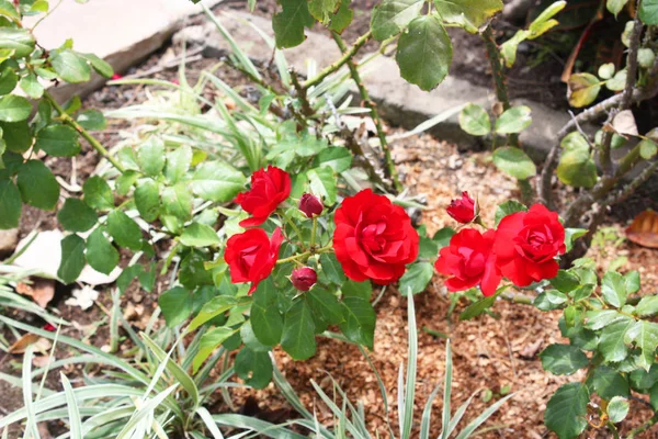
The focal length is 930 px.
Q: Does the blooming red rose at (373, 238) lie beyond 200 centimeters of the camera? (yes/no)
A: No.
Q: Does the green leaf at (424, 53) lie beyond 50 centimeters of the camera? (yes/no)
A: Yes.
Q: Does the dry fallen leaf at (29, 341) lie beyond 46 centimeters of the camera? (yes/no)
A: Yes.
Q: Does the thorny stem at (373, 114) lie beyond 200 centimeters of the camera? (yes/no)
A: No.
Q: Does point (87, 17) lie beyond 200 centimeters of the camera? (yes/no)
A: No.
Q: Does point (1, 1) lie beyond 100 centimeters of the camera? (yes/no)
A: No.
